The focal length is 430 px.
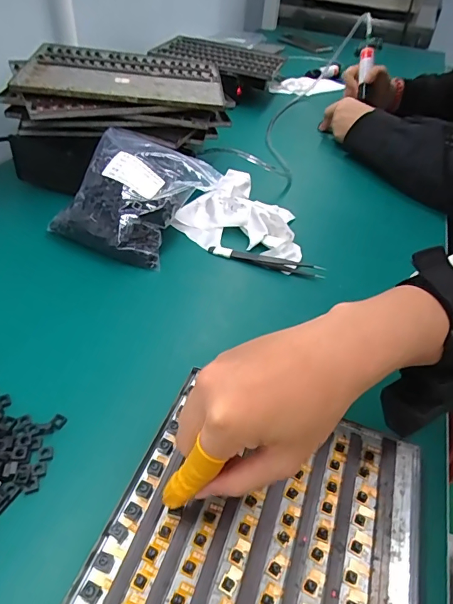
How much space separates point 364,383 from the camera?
23.6 cm

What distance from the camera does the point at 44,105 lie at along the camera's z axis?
1.579 ft

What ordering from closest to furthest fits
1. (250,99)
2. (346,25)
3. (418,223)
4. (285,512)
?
(285,512) < (418,223) < (250,99) < (346,25)

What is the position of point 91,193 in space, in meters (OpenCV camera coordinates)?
(-0.139, -0.112, 0.440)

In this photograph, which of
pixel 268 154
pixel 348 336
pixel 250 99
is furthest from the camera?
pixel 250 99

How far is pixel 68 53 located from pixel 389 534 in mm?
673

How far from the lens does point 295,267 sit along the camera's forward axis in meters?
0.45

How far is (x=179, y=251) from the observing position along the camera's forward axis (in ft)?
1.56

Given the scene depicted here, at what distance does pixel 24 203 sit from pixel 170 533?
42.5cm

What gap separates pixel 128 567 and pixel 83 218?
322mm

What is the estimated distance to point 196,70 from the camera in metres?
0.62

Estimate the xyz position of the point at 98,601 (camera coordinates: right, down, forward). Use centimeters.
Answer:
(-7.0, 16.3, 23.2)

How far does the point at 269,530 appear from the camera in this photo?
26.5 cm

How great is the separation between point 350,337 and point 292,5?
1.73 metres

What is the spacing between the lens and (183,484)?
0.24 m

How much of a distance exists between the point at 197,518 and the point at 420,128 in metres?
0.59

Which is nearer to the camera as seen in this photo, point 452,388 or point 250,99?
point 452,388

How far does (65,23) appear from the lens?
679 mm

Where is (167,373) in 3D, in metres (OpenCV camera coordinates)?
(-0.051, 0.062, 0.365)

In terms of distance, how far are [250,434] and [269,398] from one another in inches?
0.80

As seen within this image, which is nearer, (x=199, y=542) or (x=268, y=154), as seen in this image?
(x=199, y=542)

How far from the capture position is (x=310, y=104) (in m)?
0.90

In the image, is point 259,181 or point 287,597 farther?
point 259,181
